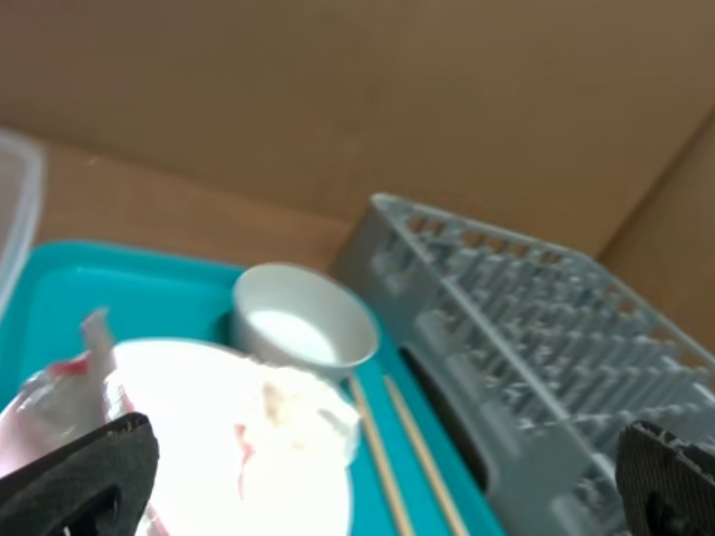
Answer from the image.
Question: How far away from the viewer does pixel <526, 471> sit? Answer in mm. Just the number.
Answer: 341

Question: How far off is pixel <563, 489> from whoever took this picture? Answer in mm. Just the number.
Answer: 319

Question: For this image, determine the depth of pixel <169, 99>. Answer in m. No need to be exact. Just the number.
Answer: 0.54

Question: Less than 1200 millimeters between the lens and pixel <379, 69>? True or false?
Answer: true

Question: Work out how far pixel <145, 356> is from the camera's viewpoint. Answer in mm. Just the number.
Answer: 308

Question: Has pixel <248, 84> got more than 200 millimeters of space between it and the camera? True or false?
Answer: true

